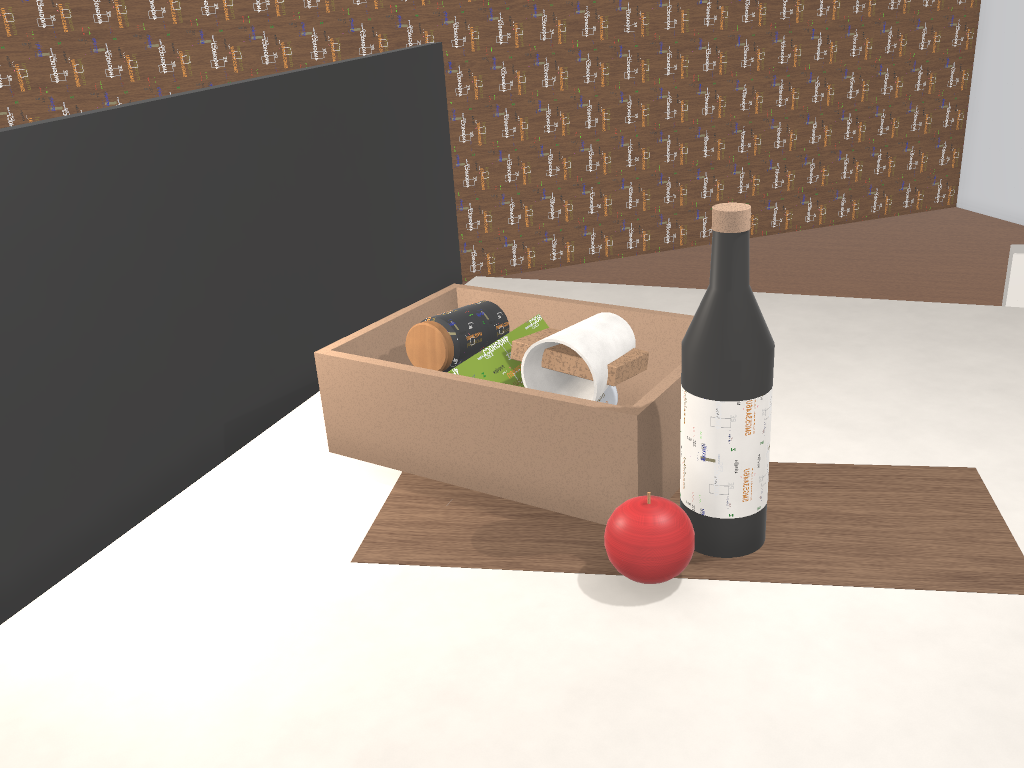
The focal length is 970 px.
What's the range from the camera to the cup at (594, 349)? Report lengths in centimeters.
95.4 cm
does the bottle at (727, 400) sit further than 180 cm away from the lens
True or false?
False
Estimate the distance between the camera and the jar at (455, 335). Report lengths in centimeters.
106.0 cm
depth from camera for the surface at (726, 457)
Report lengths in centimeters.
80.5 cm
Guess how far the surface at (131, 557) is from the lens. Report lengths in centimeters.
90.5 cm
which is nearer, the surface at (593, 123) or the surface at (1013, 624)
The surface at (1013, 624)
